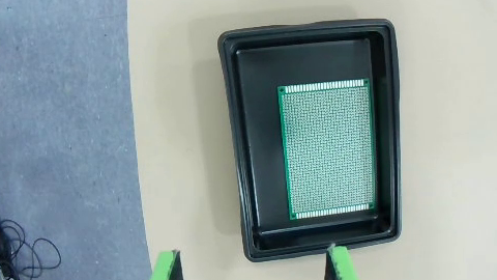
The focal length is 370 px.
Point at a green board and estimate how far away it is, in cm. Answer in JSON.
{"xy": [326, 115], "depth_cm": 31.1}
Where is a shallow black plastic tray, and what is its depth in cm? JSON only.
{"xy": [264, 58], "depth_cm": 29.8}
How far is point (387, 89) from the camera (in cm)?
28.4
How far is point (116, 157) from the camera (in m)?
1.207
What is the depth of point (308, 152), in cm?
31.9
